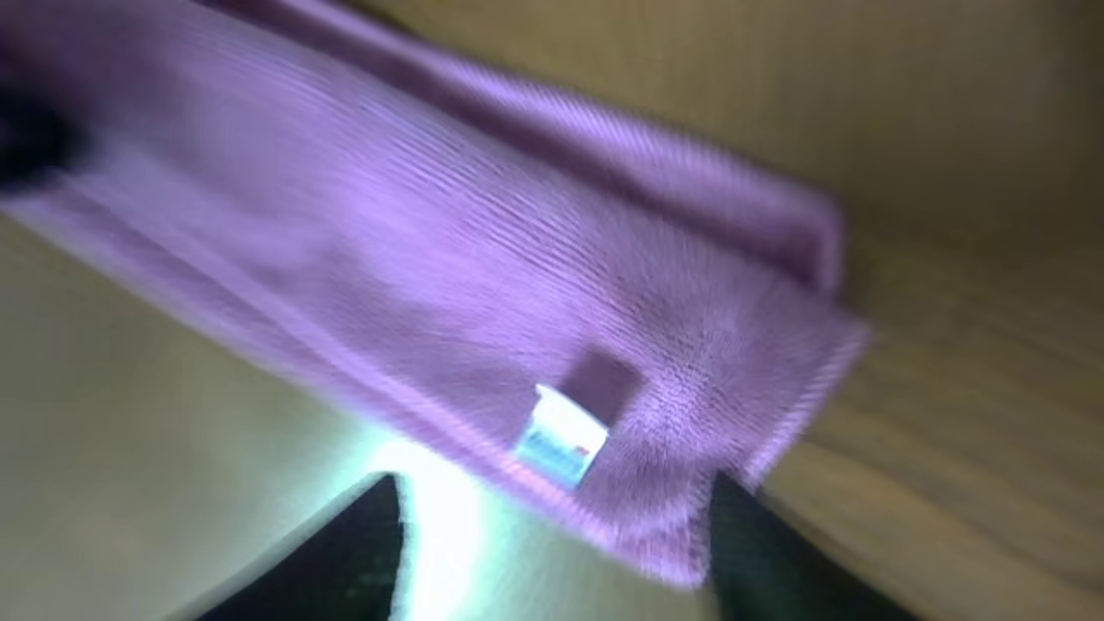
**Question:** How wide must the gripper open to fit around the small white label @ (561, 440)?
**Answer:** Approximately 0.023 m.

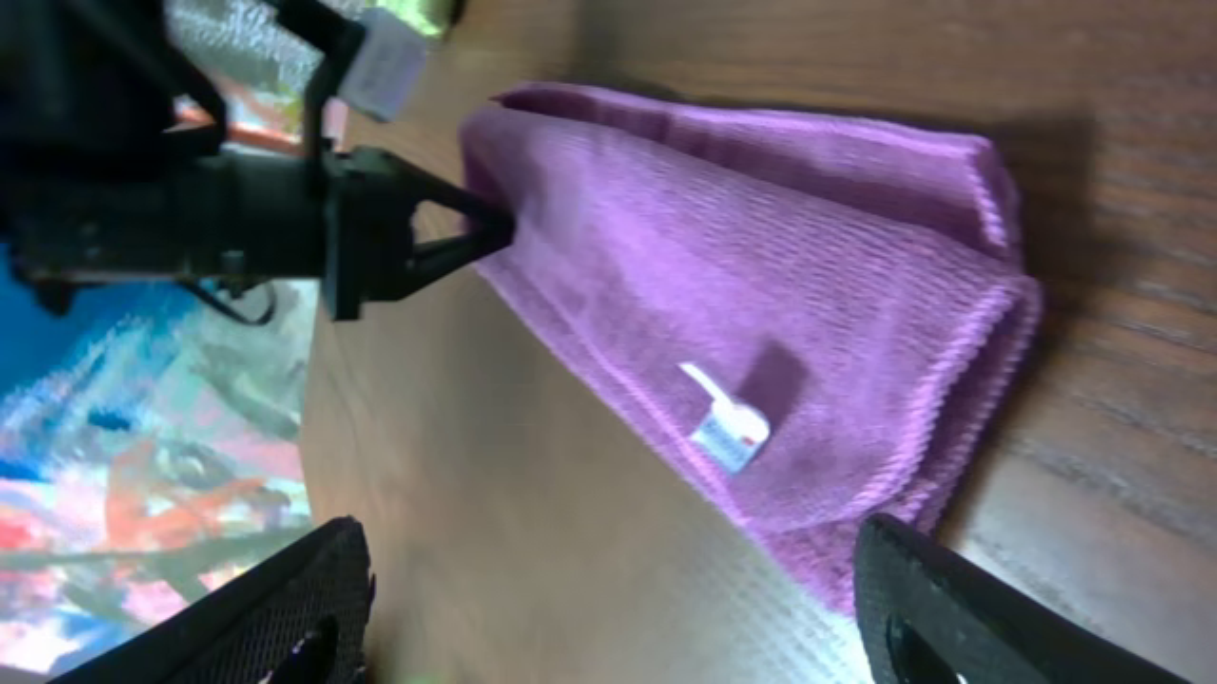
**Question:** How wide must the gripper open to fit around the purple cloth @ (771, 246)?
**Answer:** Approximately 0.126 m.

